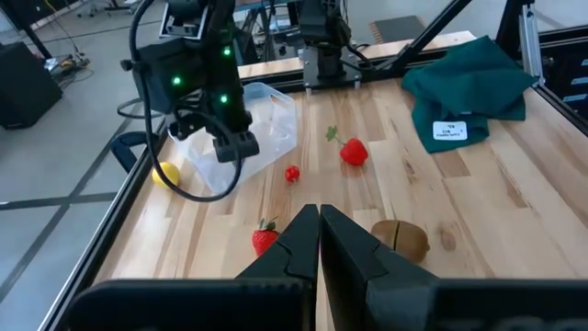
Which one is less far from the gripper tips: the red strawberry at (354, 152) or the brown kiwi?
brown kiwi

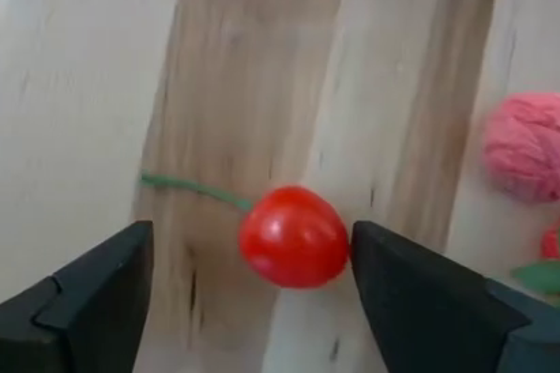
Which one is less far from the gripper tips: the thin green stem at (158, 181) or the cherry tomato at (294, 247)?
cherry tomato

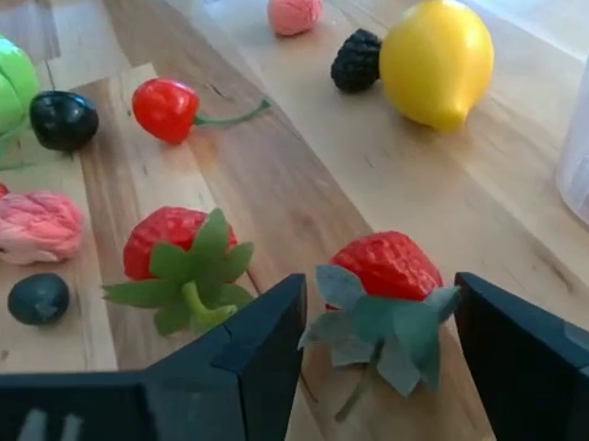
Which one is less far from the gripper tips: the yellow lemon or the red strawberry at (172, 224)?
red strawberry

